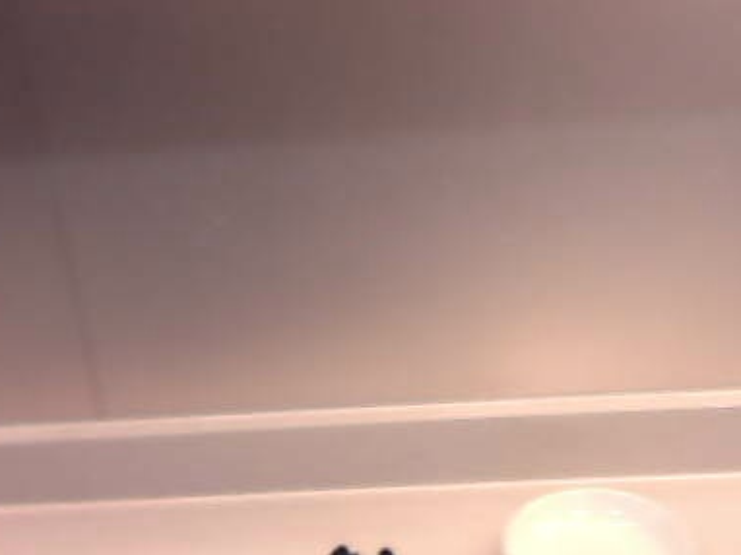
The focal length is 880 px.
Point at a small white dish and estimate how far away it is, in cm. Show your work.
Pixel: (598, 554)
Edge pixels: (499, 553), (695, 553)
Size in the image = 695 - 499 = 196 px
Physical size ≈ 10.4 cm
Depth = focal length * physical size / size in the image = 880 * 10.4 / 196 = 46.7 cm
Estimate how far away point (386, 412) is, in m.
0.576
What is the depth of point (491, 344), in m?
0.568
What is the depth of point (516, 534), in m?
0.497
